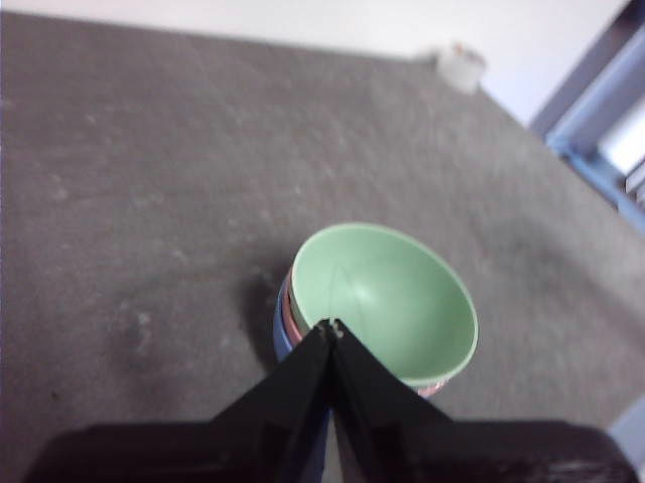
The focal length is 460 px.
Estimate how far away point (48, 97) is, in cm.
51.5
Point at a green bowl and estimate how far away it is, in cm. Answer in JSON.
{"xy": [366, 276], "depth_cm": 44.0}
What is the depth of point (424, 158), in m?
0.749
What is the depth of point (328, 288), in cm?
43.2
